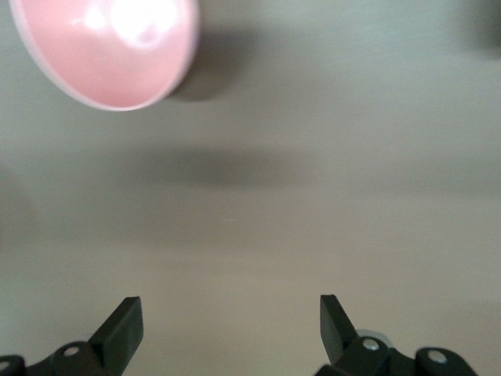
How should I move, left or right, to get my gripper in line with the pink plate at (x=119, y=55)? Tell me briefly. The answer is left.
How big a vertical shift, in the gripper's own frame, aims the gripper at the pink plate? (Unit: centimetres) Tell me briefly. Moving 17.1 cm up aligns it.
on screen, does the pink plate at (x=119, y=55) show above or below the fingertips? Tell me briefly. The pink plate at (x=119, y=55) appears above the fingertips in the image.
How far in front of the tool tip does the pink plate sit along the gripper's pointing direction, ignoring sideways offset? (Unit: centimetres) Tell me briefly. 14.1 cm more.
